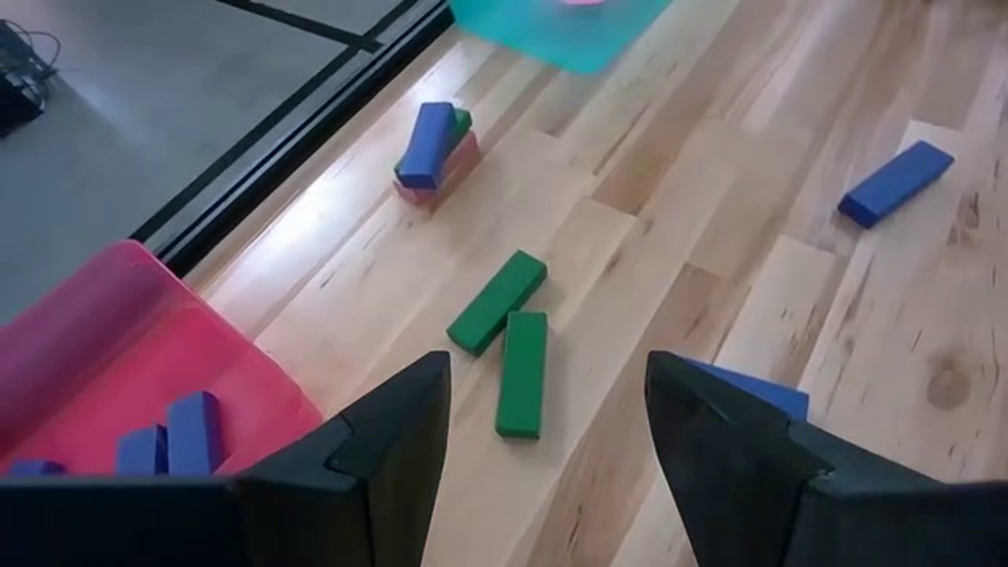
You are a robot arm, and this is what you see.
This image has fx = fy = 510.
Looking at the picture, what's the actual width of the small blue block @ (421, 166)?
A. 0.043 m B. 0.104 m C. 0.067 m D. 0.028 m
D
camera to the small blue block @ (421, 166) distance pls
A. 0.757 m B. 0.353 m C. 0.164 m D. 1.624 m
B
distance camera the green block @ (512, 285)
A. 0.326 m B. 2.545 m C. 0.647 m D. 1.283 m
A
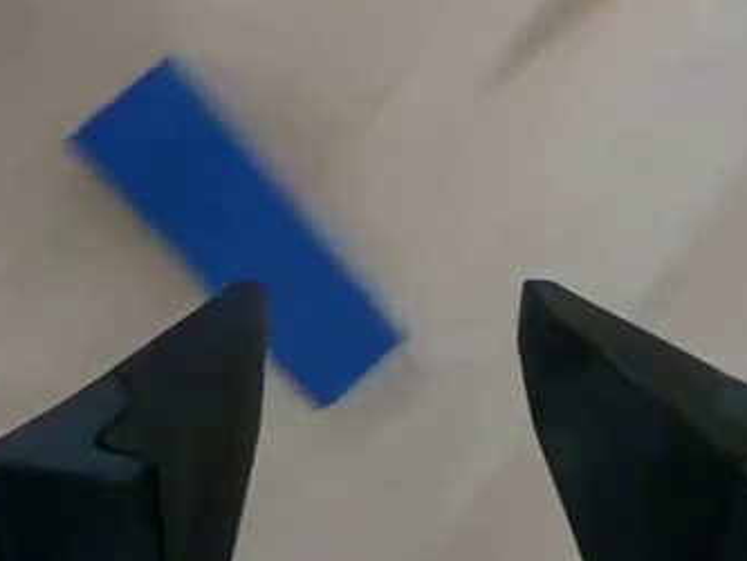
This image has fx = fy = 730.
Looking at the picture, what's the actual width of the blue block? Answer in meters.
0.023 m
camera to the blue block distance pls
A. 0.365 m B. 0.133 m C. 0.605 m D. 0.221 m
B
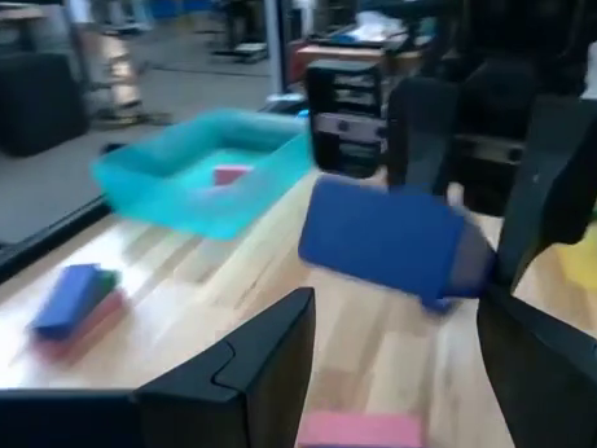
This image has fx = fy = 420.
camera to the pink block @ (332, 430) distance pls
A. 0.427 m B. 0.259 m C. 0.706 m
B
